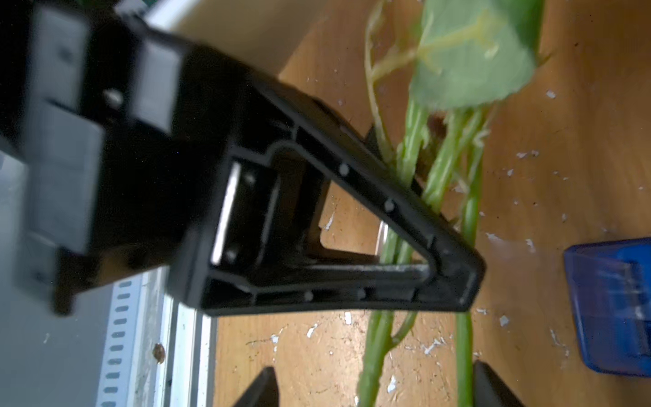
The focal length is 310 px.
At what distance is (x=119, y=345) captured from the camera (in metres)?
0.326

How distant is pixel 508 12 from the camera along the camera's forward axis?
62mm

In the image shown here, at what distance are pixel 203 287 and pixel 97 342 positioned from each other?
0.337 meters

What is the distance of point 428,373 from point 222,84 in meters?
0.188

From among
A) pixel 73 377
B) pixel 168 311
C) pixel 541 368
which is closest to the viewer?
pixel 541 368

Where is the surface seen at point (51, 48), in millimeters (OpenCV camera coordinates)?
(-54, -29, 69)

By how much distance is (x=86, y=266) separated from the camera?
3.16 inches

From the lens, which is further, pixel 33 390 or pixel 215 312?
pixel 33 390

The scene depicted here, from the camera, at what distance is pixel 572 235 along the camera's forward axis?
0.164 meters

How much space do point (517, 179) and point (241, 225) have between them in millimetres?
179

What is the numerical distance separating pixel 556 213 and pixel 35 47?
0.743 feet

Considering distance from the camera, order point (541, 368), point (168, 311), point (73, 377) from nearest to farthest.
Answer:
point (541, 368)
point (168, 311)
point (73, 377)

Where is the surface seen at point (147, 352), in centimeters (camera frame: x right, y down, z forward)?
(-16.2, 13.0, 30.7)

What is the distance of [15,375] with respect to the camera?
39.0cm

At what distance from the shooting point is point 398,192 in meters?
0.080

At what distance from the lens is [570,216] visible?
0.548 feet

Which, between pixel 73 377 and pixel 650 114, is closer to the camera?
pixel 650 114

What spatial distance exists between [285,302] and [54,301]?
0.168 ft

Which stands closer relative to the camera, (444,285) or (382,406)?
(444,285)

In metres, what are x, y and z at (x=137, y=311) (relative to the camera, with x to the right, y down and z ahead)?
(-0.181, 0.099, 0.326)

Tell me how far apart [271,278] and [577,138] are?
0.666ft

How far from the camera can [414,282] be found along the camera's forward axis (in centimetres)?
8.3

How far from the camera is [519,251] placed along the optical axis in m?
0.176
